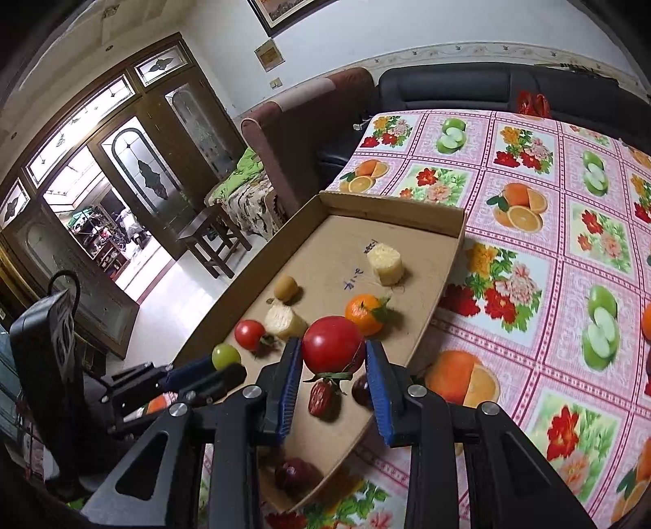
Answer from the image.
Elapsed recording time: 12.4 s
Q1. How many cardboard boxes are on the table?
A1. One

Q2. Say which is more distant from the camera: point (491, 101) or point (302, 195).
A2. point (302, 195)

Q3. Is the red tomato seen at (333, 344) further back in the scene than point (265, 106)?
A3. no

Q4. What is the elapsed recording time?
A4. The elapsed recording time is 12.4 s.

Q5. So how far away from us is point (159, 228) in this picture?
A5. 2394 mm

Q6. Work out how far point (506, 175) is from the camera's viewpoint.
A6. 260 mm

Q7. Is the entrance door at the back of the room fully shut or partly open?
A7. The entrance door is partly open, with the outside visible through it.

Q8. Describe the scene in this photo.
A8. A black gripper reaches over a table covered with a colourful fruit and flower print cloth, where a shallow cardboard box holds several small fruits and vegetables. Behind it is a room with a dark sofa, a small stool and a dark wooden double door with decorative glass panels.

